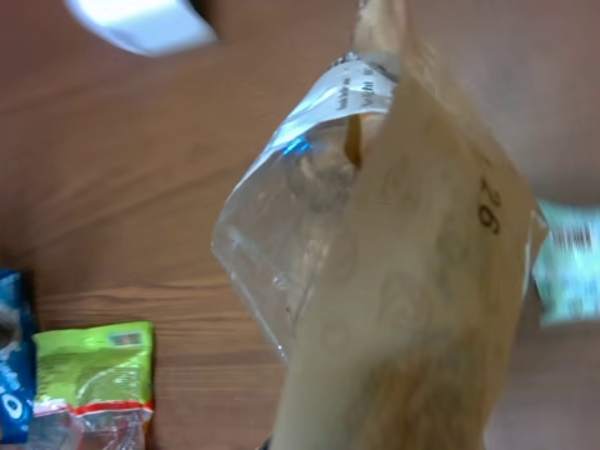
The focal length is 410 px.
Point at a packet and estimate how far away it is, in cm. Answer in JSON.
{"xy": [95, 360], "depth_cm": 39.5}
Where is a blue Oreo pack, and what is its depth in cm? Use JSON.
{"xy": [0, 306], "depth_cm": 41.1}
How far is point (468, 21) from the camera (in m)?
0.31
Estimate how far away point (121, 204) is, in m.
0.40
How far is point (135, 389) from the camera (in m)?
0.39
